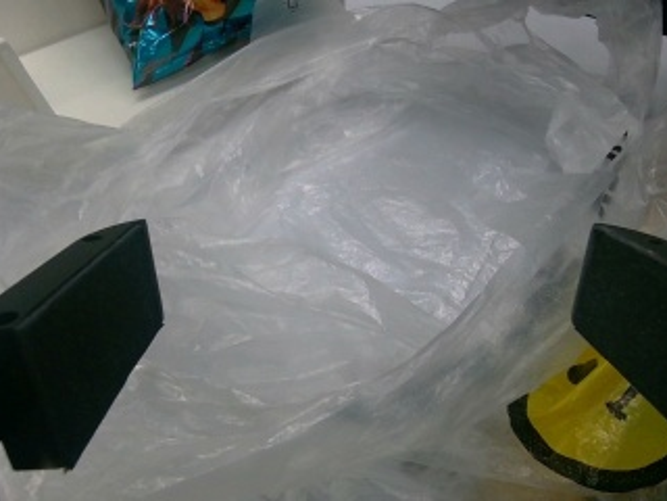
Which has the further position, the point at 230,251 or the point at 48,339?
the point at 230,251

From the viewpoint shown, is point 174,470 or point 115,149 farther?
point 115,149

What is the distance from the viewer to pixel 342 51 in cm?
31.2

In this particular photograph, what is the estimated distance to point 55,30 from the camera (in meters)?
0.362

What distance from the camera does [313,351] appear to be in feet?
0.604

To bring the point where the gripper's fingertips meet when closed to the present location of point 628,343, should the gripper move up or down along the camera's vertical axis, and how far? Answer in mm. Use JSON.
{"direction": "down", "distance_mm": 22}

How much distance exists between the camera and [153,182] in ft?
0.806

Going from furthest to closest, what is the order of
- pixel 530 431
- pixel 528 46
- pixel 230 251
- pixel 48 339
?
pixel 528 46 → pixel 230 251 → pixel 530 431 → pixel 48 339

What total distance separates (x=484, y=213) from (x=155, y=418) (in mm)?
184

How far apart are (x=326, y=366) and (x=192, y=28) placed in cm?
26.6

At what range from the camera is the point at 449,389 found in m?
0.149

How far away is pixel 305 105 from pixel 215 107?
5.9cm

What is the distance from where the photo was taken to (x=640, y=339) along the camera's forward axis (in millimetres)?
79

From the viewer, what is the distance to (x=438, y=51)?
1.000 ft

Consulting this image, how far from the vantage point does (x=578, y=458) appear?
14.3 cm

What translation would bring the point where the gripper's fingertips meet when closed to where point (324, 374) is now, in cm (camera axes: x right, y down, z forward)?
(-0.9, 5.3, 7.0)

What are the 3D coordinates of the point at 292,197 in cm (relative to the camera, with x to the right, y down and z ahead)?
(-2.2, -2.9, 24.6)

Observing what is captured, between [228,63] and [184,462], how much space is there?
269mm

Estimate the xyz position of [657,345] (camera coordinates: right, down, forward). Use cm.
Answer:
(5.5, 1.6, 7.5)

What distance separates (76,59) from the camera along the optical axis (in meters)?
0.350

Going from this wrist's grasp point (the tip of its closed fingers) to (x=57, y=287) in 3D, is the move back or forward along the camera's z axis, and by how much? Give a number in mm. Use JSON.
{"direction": "back", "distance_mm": 40}

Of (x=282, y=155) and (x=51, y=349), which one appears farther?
(x=282, y=155)

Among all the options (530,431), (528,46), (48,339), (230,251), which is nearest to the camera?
(48,339)

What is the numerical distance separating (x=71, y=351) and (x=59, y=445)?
13 millimetres

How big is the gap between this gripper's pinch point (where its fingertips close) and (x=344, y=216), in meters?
0.131

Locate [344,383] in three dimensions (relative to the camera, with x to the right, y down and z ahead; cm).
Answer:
(0.4, 5.1, 17.5)

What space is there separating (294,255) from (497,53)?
19.9 cm
